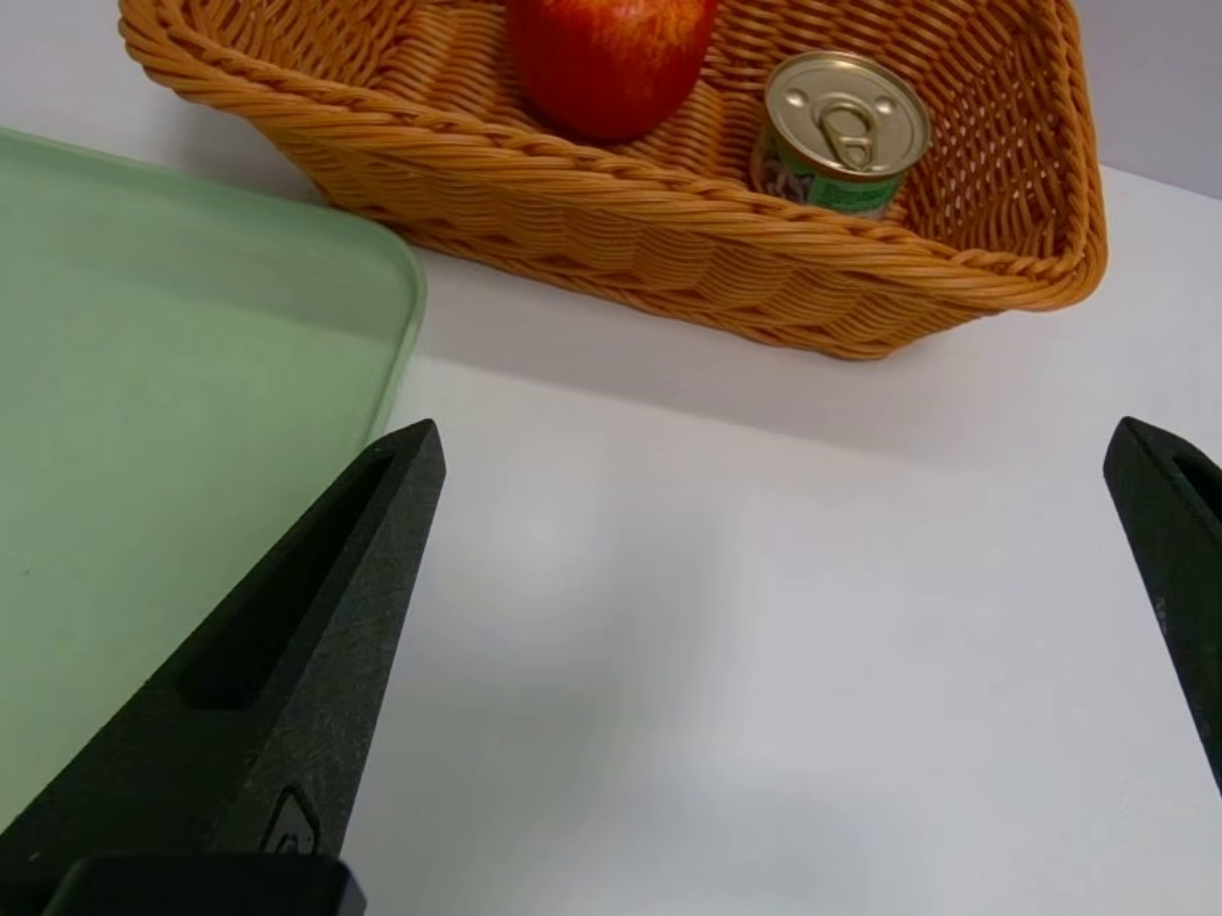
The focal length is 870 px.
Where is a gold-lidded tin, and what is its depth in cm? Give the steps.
Pixel: (846, 130)
Edge pixels: (765, 114), (924, 151)
Size in the image = √((924 - 765)² + (151 - 114)²) = 163 px
Actual size ≈ 6.3 cm
Depth = focal length × actual size / size in the image = 870 × 6.3 / 163 = 33.6 cm
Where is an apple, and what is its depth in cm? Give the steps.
Pixel: (611, 55)
Edge pixels: (517, 70), (700, 70)
Size in the image = 700 - 517 = 183 px
Actual size ≈ 6.8 cm
Depth = focal length × actual size / size in the image = 870 × 6.8 / 183 = 32.3 cm
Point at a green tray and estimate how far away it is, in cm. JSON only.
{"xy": [125, 327], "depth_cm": 27.6}
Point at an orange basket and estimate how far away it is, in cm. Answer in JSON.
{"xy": [751, 277], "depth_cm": 28.2}
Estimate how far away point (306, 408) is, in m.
0.28
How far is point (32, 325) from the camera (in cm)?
26.9
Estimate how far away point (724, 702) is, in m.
0.27
